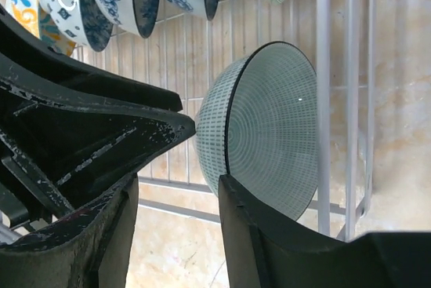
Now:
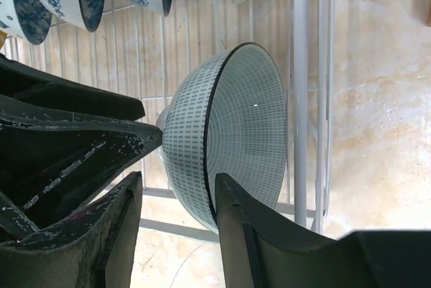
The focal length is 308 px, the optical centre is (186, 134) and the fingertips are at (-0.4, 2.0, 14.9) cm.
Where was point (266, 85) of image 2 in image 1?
[303, 83]
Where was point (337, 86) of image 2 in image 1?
[383, 86]
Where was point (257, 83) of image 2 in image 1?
[293, 81]
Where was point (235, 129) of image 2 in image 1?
[273, 127]
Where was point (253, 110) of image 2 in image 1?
[291, 108]
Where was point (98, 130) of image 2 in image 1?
[128, 115]
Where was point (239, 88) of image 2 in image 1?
[275, 86]
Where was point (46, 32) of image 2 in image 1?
[107, 41]
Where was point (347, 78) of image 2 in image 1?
[394, 76]
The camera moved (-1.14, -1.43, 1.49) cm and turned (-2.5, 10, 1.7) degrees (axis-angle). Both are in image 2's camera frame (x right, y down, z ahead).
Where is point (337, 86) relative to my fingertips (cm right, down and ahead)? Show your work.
Match in image 1: (383, 86)
Lens distortion: small
With the camera's turn undone = (383, 86) rotated by (2.5, -10, -1.7) degrees = (314, 72)
Parallax in x = 314 − 337 = -23 px
Pixels from centre = 314 − 186 = 128 px
Depth = (focal length × move right − pixels from centre × move ahead) ÷ parallax = (308 × (-1.14) − 128 × 1.49) ÷ (-23) = (-351.12 − 190.72) ÷ (-23) = -541.84 ÷ (-23) = 23.6 cm
Right of the camera = (x − centre x) × depth ÷ focal length = (337 − 186) × 23.6 ÷ 308 = 11.6 cm
Down from the camera = (y − centre y) × depth ÷ focal length = (86 − 134) × 23.6 ÷ 308 = -3.7 cm
From the fingertips = (right, down, depth) − fingertips = (11.6, -3.7, 23.6) − (-0.4, 2.0, 14.9) = (12.0, -5.7, 8.7) cm
Would closing now pinch that exact spot? no
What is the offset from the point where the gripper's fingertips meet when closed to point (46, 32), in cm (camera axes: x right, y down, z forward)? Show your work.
Match in image 1: (107, 41)
Lens distortion: small
With the camera's turn undone = (107, 41) rotated by (2.5, -10, -1.7) degrees = (41, 23)
Parallax in y = 23 − 32 = -9 px, too small to triangulate
Depth ≈ 32.4 cm
Right of the camera ≈ -14.9 cm
Down from the camera ≈ -10.8 cm
From the fingertips = (right, down, depth) − fingertips = (-14.9, -10.8, 32.4) − (-0.4, 2.0, 14.9) = (-14.5, -12.8, 17.5) cm
Would closing now pinch that exact spot? no
